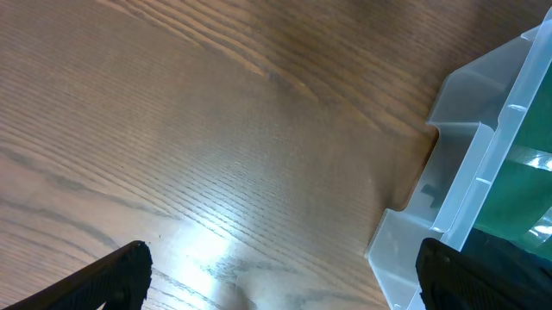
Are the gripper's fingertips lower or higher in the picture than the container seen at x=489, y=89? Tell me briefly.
The gripper's fingertips are lower in the picture.

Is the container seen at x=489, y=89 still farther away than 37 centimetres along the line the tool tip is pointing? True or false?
False

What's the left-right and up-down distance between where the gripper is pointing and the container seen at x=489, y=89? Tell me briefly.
Go 18.5 centimetres right and 1.7 centimetres up.

